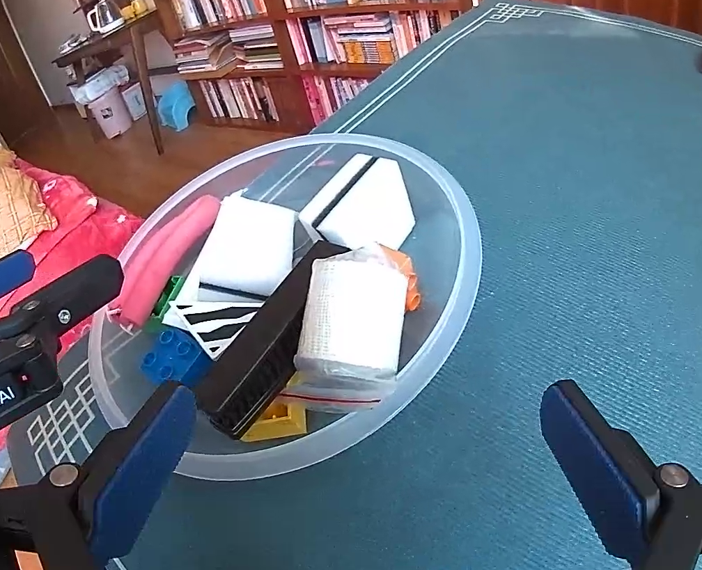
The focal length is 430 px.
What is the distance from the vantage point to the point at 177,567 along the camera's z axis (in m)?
0.152

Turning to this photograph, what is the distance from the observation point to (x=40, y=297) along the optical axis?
12.1 cm

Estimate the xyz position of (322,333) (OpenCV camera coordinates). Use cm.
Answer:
(-1.0, 1.7, 14.6)

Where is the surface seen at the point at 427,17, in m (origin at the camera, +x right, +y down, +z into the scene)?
(0.240, -0.857, 1.163)

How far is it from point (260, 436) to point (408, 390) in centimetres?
7.4

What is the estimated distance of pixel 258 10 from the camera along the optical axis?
1457mm

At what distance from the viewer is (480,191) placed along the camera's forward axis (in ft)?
0.848

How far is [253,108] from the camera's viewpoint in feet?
6.322

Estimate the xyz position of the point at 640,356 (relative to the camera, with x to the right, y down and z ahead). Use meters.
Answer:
(0.134, 0.035, 0.164)

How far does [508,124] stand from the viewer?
29.7 centimetres

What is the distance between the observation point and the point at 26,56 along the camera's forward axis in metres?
3.279

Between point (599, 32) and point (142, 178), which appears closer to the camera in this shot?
point (599, 32)

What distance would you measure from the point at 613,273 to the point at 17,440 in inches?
15.06

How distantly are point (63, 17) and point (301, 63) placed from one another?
9.245ft

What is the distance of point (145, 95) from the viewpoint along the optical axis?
187.4cm

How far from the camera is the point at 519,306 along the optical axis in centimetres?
20.0

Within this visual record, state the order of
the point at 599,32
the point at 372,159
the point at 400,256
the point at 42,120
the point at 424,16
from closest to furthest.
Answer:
1. the point at 400,256
2. the point at 372,159
3. the point at 599,32
4. the point at 424,16
5. the point at 42,120

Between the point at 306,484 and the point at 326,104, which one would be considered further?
the point at 326,104

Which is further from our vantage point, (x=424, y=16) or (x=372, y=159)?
(x=424, y=16)

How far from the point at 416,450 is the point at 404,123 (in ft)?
0.851

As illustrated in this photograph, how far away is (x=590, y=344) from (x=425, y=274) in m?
0.092

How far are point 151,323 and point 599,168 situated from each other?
300 millimetres

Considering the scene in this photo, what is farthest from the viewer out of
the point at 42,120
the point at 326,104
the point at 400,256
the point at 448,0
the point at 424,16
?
the point at 42,120
